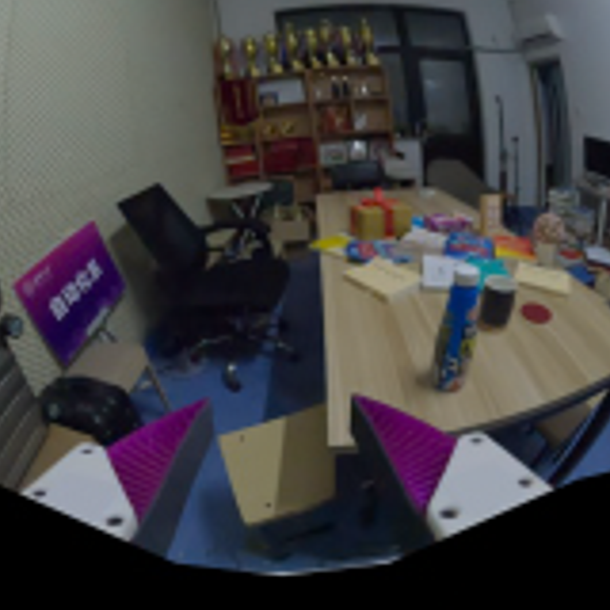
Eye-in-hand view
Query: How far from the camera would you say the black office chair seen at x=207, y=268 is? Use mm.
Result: 1860 millimeters
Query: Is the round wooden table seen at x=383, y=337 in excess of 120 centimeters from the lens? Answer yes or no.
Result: no
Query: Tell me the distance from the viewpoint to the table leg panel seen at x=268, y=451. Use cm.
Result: 83.1 centimeters
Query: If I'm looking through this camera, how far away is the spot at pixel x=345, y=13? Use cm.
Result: 264.3 centimeters
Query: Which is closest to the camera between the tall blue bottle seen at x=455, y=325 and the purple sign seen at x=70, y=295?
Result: the tall blue bottle
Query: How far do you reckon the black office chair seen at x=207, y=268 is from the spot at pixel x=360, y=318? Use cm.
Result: 129.7 centimeters
